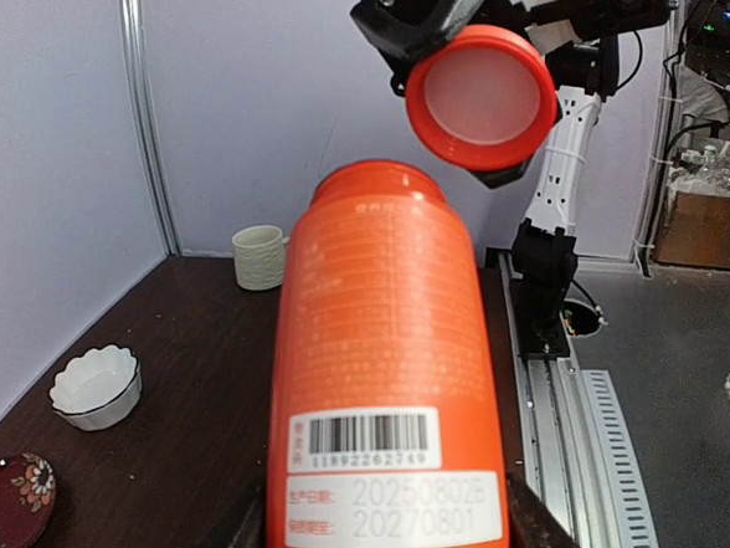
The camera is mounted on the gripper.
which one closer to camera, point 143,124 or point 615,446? point 615,446
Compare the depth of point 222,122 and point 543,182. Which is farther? point 222,122
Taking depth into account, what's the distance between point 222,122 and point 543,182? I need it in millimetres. 611 millimetres
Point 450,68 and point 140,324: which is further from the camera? point 140,324
